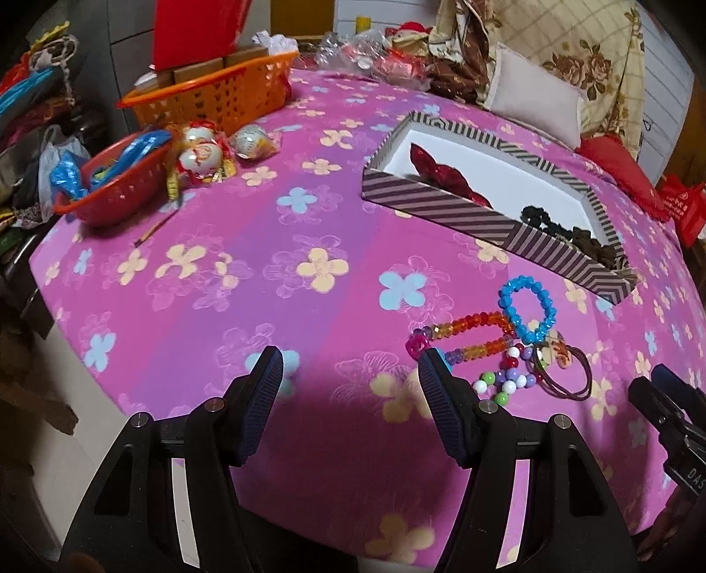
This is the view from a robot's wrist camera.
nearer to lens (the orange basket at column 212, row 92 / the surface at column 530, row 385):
the surface at column 530, row 385
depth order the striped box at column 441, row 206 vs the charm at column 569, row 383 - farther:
the striped box
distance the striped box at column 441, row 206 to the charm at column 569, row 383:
7.5 in
